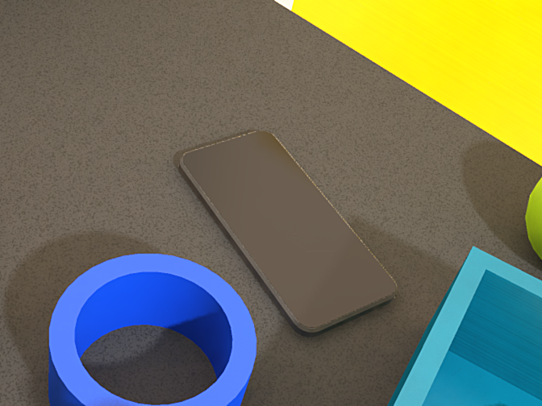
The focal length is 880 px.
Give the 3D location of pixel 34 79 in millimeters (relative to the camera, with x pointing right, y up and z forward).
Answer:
(-161, 84, 597)

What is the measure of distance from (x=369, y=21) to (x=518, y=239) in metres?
0.593

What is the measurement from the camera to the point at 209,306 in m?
0.452

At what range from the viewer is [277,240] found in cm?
53.1

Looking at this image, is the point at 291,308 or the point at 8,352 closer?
the point at 8,352

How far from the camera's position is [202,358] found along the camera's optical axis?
476mm

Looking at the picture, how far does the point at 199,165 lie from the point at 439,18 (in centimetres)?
58.3

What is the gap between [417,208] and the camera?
1.919 ft

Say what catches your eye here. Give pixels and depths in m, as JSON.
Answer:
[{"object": "phone", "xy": [287, 233], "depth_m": 0.537}]

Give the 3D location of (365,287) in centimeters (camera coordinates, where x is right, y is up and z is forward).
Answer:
(5.6, -4.9, 52.0)

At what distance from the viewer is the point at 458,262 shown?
22.03 inches

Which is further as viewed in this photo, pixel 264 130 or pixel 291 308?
pixel 264 130

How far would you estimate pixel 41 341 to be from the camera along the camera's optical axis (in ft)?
1.519

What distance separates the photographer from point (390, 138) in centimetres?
62.7

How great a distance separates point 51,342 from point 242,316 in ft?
0.308

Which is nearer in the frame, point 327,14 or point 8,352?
point 8,352

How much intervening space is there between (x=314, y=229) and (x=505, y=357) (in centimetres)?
13.4

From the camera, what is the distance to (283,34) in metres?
0.685
